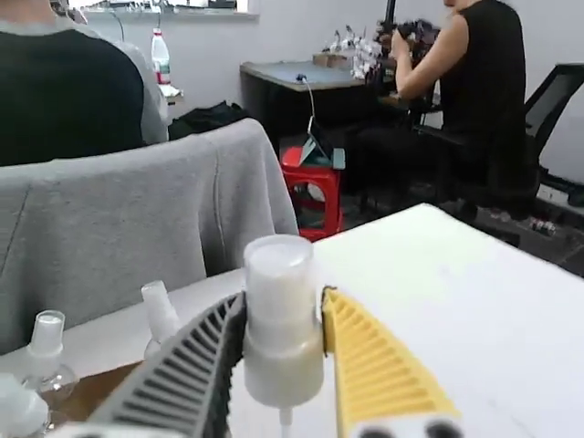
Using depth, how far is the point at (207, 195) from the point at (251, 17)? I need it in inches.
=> approx. 96.2 in
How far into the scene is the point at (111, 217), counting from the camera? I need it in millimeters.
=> approx. 513 mm
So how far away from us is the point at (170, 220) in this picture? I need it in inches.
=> approx. 21.7 in
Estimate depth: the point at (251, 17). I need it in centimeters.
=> approx. 265.9 cm
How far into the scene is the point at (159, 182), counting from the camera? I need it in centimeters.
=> approx. 52.2 cm
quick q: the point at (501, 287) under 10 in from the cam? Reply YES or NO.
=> NO
